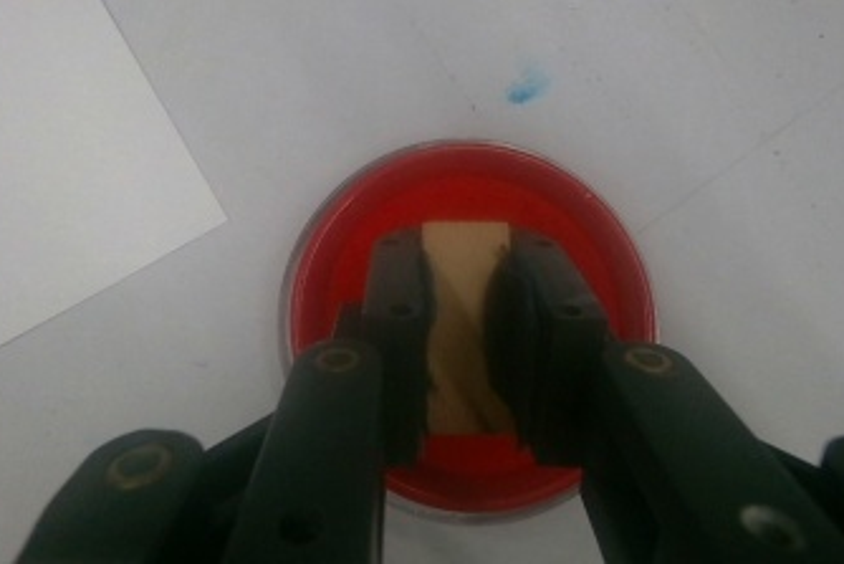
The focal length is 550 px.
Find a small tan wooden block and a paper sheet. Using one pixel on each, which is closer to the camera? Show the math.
Small tan wooden block: at (466, 246), depth ≈ 9.5 cm
Paper sheet: at (46, 190), depth ≈ 12.5 cm
Compare the depths: 9.5 < 12.5
Closer to the camera: small tan wooden block
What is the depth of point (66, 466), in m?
0.11
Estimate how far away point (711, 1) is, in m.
0.15
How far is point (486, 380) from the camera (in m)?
0.09
